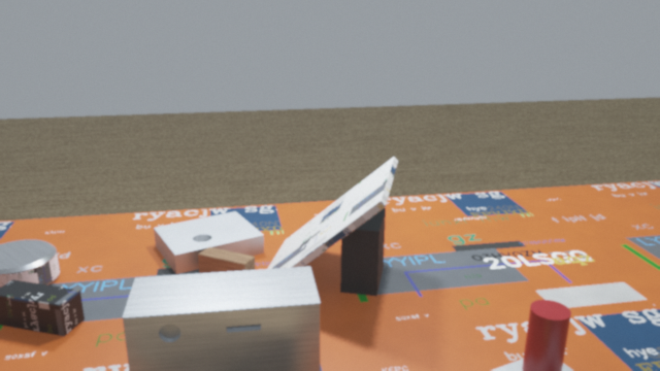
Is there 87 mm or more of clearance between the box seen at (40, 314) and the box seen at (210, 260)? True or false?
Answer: true
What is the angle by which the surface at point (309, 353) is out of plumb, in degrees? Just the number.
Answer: 0
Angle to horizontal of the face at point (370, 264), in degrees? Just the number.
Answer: 90
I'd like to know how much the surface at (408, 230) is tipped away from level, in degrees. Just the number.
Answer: 0
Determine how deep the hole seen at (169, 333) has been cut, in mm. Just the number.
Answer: 5
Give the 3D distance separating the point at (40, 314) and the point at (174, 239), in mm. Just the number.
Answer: 189
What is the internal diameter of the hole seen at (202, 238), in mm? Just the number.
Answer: 24
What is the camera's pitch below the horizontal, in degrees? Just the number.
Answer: 19
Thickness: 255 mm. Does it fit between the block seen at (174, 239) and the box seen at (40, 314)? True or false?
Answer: false
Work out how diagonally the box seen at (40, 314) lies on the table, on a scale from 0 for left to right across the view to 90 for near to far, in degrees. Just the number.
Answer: 15
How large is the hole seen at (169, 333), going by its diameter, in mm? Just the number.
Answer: 15
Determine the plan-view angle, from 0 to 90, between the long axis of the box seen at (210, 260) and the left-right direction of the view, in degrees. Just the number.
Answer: 24
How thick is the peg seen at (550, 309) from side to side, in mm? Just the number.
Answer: 33
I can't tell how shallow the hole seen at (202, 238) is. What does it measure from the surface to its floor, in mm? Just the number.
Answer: 8
